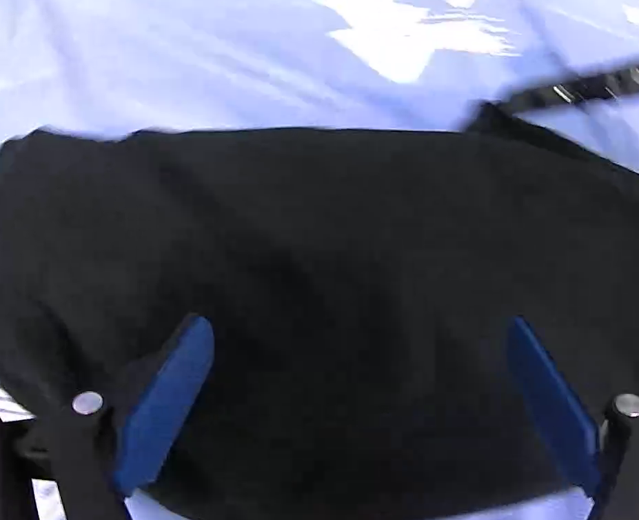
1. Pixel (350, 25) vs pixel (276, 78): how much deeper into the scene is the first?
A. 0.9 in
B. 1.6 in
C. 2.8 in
B.
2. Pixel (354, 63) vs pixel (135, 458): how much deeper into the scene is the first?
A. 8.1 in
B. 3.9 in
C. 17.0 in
A.
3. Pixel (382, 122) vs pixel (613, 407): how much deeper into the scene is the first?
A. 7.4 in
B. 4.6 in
A.
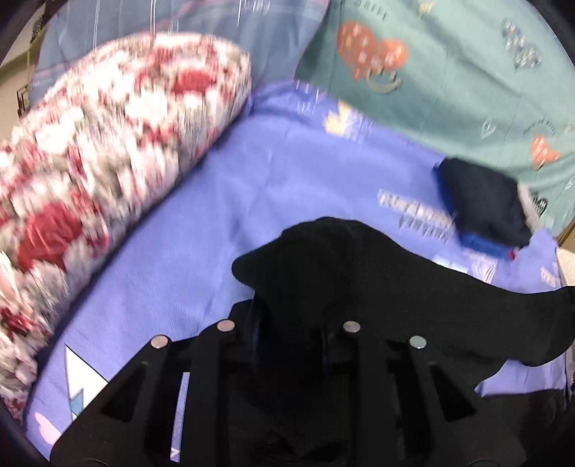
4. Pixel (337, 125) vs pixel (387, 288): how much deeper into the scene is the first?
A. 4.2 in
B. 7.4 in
B.
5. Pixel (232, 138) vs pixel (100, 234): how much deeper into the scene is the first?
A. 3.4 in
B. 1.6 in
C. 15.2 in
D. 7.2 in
D.
